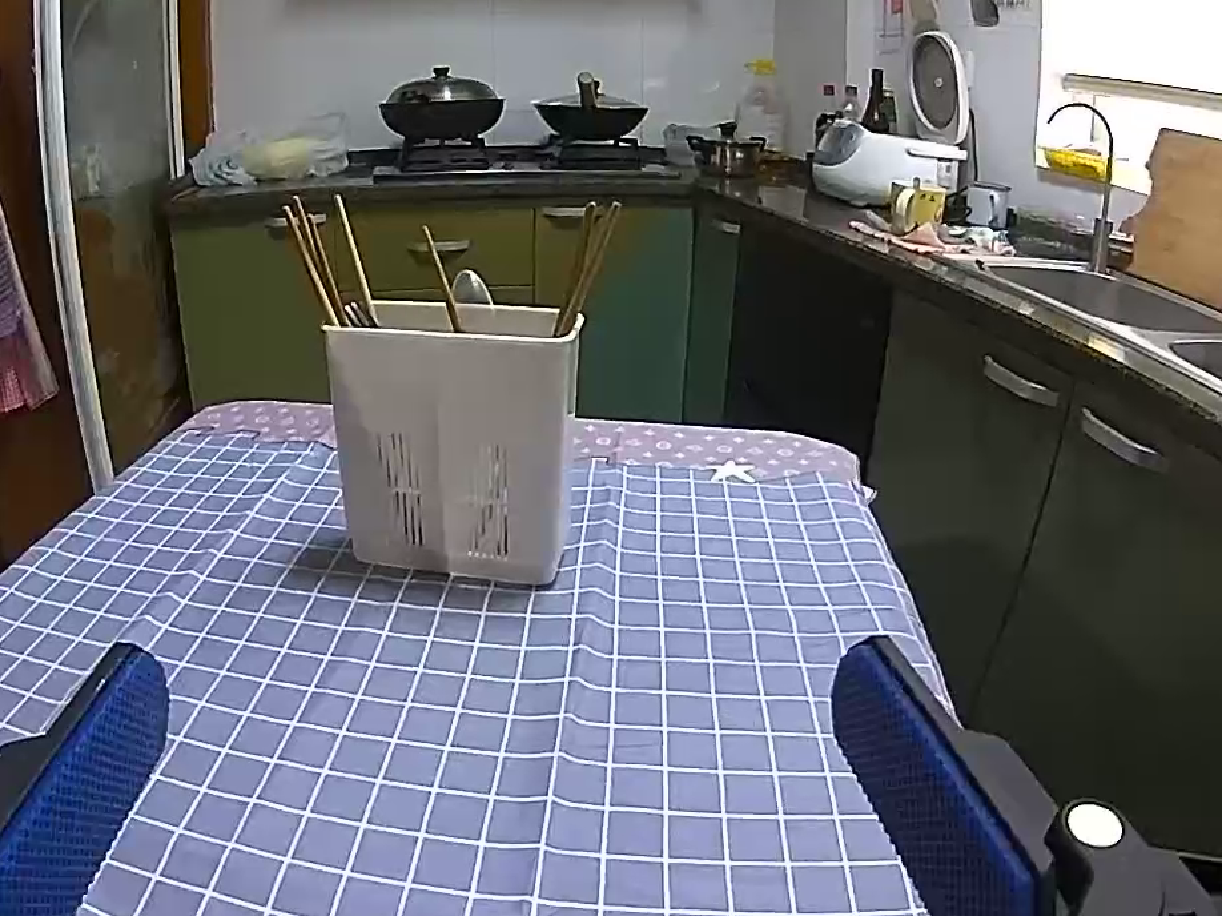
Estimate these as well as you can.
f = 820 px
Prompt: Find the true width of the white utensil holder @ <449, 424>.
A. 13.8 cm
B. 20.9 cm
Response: A

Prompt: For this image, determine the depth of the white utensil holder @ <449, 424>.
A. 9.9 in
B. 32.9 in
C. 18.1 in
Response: C

